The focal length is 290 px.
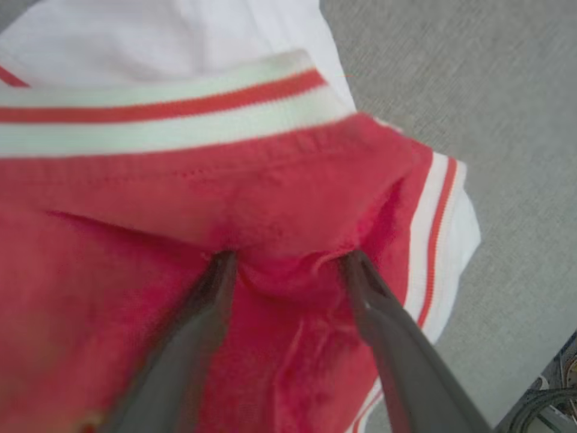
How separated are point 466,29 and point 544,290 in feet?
0.513

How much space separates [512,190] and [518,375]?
0.398 feet

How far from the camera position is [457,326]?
6.28 inches

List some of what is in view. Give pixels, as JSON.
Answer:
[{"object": "red fabric", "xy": [273, 199]}]

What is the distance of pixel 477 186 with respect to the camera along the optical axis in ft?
0.480

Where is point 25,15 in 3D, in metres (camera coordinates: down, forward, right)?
(-0.076, 0.109, -0.099)

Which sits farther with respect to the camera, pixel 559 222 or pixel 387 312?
pixel 559 222

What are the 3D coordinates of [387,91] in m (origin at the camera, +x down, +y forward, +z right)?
(-0.056, 0.132, 0.044)

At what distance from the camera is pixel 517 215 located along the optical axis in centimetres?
15.6

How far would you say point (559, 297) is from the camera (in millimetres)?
174

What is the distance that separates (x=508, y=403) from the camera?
17.6 cm

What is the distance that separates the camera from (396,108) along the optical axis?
5.25 inches

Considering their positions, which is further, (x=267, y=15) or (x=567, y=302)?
(x=567, y=302)

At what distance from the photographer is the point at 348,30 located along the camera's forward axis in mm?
126

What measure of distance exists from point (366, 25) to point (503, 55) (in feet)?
0.238

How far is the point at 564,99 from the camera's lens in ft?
0.494

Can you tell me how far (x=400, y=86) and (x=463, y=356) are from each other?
0.154 metres
